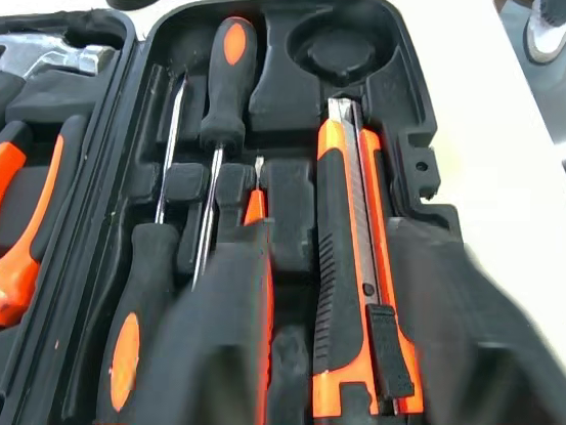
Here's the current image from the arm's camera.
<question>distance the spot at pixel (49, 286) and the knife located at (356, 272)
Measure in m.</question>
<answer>0.115m</answer>
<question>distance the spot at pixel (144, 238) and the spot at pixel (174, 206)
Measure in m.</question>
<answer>0.019m</answer>
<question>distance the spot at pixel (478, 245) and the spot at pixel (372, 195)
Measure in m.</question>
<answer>0.053m</answer>
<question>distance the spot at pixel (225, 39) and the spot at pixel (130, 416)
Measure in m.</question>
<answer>0.178m</answer>
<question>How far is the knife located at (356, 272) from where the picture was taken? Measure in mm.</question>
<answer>143mm</answer>
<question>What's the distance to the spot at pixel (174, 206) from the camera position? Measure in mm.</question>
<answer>176mm</answer>
